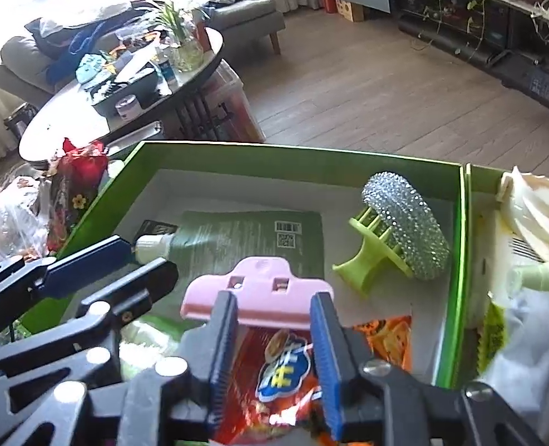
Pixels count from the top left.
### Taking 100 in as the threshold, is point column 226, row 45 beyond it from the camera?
no

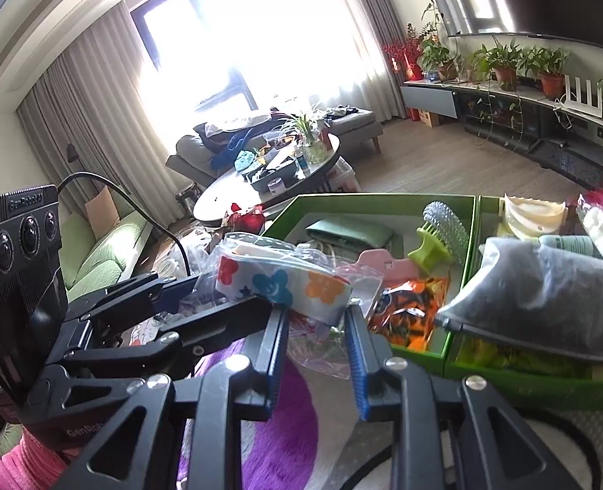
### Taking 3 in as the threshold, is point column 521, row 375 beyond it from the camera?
yes

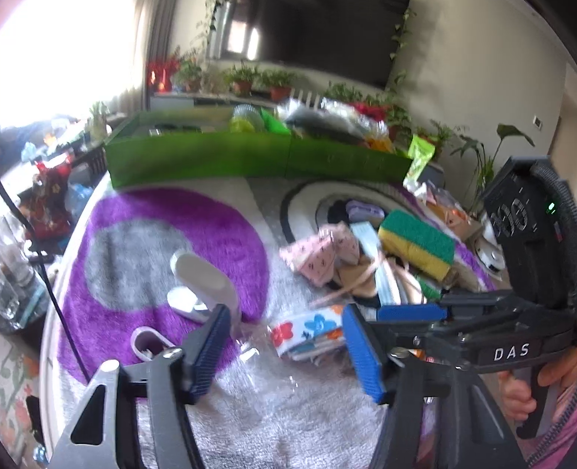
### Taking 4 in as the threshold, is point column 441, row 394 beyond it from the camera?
no

